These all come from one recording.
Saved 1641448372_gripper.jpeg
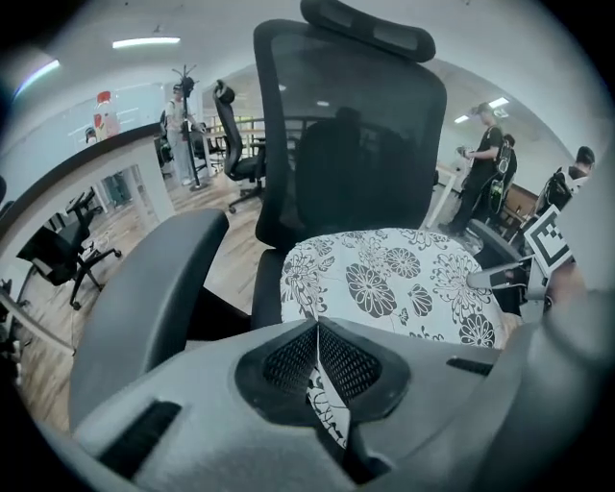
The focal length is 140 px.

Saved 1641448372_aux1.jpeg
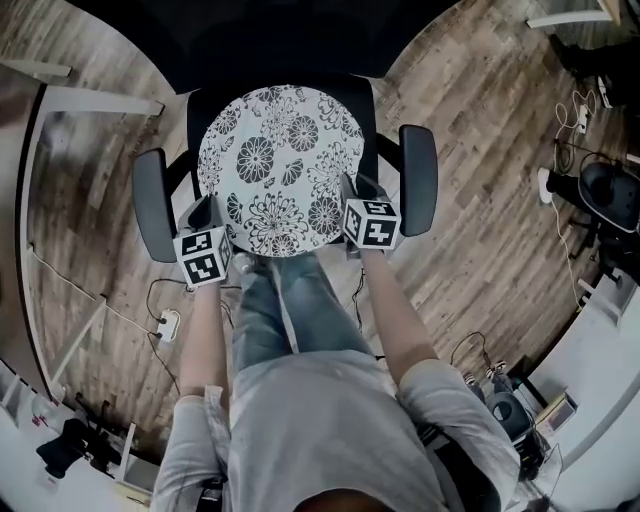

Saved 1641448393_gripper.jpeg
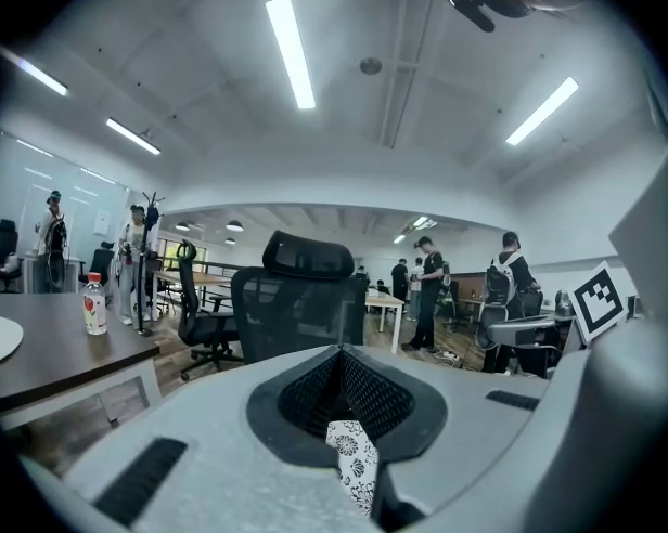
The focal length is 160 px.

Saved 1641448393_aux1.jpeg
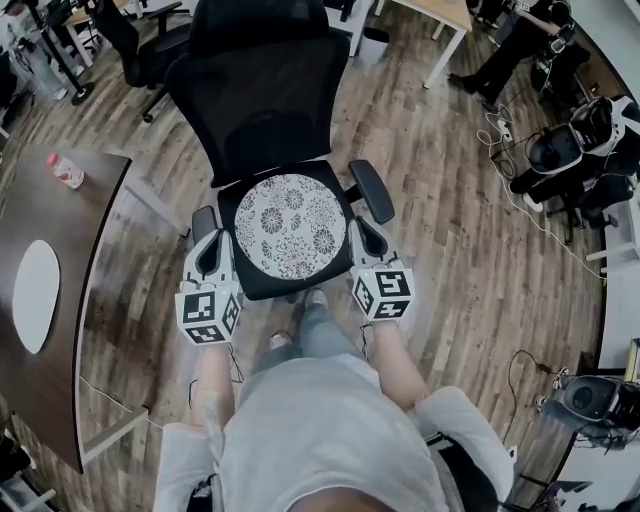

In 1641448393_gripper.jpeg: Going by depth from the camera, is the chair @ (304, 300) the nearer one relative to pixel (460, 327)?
Yes.
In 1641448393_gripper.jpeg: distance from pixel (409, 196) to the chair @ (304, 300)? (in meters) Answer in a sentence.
Measured point to point, pixel (409, 196) and the chair @ (304, 300) are 2.416 m apart.
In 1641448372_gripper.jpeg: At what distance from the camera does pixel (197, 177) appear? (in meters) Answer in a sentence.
The scene depth at pixel (197, 177) is 1.709 m.
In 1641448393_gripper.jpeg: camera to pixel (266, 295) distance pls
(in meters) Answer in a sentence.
The distance between the lens and pixel (266, 295) is 0.476 m.
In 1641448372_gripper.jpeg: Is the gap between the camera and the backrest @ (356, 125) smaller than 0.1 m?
No.
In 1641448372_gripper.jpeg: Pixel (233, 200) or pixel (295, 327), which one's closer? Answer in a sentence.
In the depth comparison of pixel (295, 327) and pixel (233, 200), the closer one is pixel (295, 327).
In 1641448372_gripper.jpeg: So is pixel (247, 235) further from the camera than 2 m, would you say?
No.
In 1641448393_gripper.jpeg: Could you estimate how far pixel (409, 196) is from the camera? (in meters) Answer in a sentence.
Seen from the camera, pixel (409, 196) lies at a depth of 2.249 m.
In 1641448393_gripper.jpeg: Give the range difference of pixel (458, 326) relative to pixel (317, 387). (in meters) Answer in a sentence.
Measured from the camera, pixel (458, 326) sits behind pixel (317, 387) by 2.885 m.
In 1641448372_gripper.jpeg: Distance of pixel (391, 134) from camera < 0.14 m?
No.
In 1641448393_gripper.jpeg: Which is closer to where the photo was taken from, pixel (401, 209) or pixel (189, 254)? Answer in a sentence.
Measured from the camera, the closer of pixel (401, 209) and pixel (189, 254) is pixel (189, 254).
